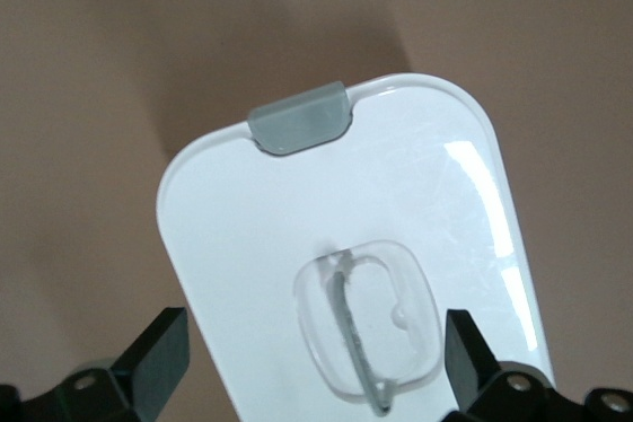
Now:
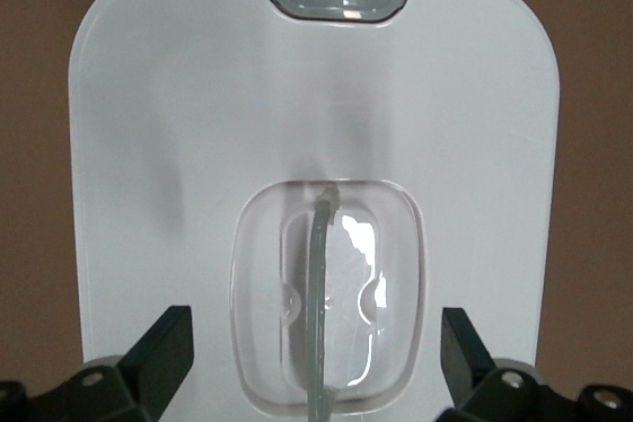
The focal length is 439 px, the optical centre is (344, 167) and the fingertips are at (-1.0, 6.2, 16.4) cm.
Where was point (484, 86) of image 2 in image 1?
[431, 154]
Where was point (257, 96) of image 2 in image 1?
[276, 213]
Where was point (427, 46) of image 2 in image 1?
[378, 140]
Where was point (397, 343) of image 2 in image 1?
[429, 339]
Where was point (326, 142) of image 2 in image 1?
[331, 226]
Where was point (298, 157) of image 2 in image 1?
[315, 242]
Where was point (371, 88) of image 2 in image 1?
[349, 182]
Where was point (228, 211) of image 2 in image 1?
[283, 287]
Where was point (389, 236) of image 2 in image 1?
[398, 271]
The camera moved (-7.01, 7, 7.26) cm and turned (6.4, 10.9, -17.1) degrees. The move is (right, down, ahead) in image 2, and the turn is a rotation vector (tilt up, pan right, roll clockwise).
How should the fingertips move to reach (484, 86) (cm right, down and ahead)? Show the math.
In image 1: (431, 154)
Lens distortion: small
Without the rotation = (431, 154) rotated by (-6.4, -10.9, 17.1) degrees = (340, 216)
Shift in x = 340 - 484 = -144 px
Pixels from centre = 340 - 344 = -4 px
Depth = (focal length * move right - pixels from centre * move ahead) / shift = (439 * (-7.01) - (-4) * 7.26) / (-144) = (-3077.39 - (-29.04)) / (-144) = -3048.35 / (-144) = 21.2 cm
Right of the camera = (x - centre x) * depth / focal length = (484 - 344) * 21.2 / 439 = 6.8 cm
Down from the camera = (y - centre y) * depth / focal length = (86 - 167) * 21.2 / 439 = -3.9 cm
Offset = (right, down, depth) - fingertips = (6.8, -3.9, 21.2) - (-1.0, 6.2, 16.4) = (7.8, -10.1, 4.8) cm
Between the fingers? no
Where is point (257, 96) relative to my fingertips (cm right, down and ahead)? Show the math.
In image 1: (276, 213)
Lens distortion: small
Without the rotation = (276, 213) rotated by (-6.4, -10.9, 17.1) degrees = (167, 230)
Shift in y = 230 - 96 = 134 px
Pixels from centre = 230 - 167 = 63 px
Depth = (focal length * move down - pixels from centre * move ahead) / shift = (439 * 7 - 63 * 7.26) / 134 = (3073 - 457.38) / 134 = 2615.62 / 134 = 19.5 cm
Right of the camera = (x - centre x) * depth / focal length = (257 - 344) * 19.5 / 439 = -3.9 cm
Down from the camera = (y - centre y) * depth / focal length = (96 - 167) * 19.5 / 439 = -3.2 cm
Offset = (right, down, depth) - fingertips = (-3.9, -3.2, 19.5) - (-1.0, 6.2, 16.4) = (-2.9, -9.4, 3.1) cm
Between the fingers? no
